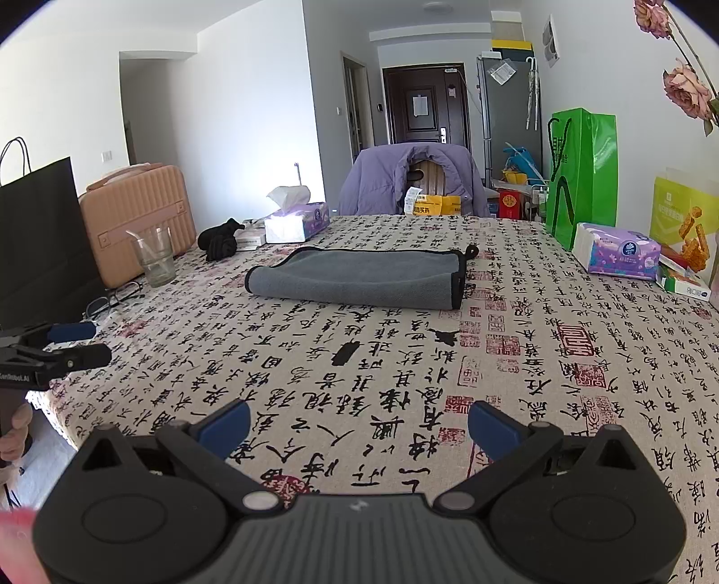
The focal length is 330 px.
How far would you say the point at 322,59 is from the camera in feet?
8.015

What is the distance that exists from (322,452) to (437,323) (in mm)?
191

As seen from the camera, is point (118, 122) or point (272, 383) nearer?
point (272, 383)

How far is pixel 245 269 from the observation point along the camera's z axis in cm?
57.3

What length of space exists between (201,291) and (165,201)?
1.116 ft

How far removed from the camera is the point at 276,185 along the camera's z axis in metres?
2.976

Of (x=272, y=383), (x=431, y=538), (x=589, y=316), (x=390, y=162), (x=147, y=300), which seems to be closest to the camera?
(x=431, y=538)

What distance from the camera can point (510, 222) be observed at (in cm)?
69.6

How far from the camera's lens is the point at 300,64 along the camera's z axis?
2.253m

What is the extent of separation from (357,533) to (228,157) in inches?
144.12

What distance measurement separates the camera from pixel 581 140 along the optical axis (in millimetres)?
407

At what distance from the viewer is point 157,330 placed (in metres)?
0.408

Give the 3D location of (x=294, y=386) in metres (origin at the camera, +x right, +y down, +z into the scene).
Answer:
(-0.059, 0.055, 0.284)

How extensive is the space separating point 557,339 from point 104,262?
2.571ft

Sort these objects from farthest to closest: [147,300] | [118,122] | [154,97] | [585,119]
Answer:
[154,97] > [118,122] > [147,300] > [585,119]

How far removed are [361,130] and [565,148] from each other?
13.071 feet

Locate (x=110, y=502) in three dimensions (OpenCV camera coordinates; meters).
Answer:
(-0.048, 0.034, 0.043)

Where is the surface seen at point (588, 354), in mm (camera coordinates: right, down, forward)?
(220, 30, 270)

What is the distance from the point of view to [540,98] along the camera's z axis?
2.130 m

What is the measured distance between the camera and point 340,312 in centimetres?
39.3

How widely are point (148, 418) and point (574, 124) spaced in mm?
738

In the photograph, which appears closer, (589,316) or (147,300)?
(589,316)

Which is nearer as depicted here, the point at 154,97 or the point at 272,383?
the point at 272,383
